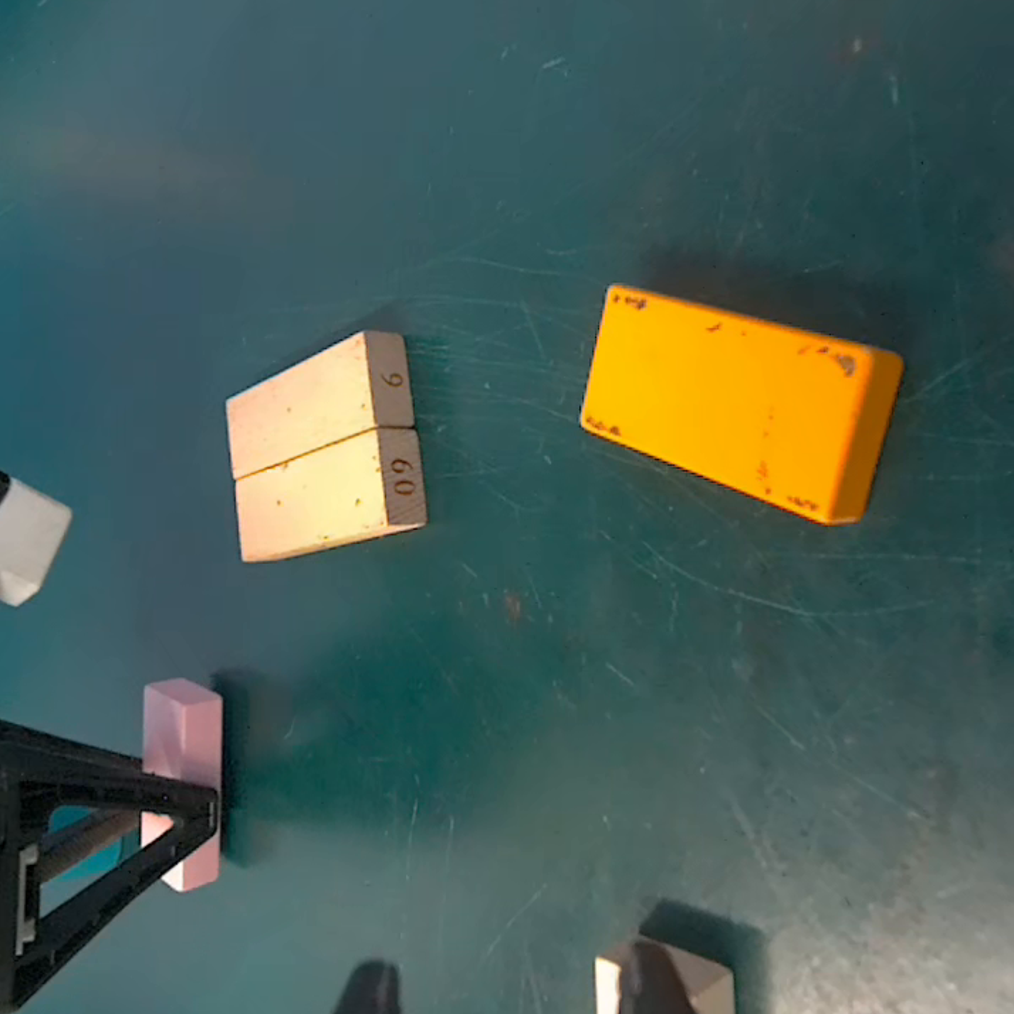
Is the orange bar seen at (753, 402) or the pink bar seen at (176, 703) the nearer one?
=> the orange bar
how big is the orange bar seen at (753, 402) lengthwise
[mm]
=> about 58 millimeters
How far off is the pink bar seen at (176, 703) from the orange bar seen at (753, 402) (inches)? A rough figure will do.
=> about 9 inches
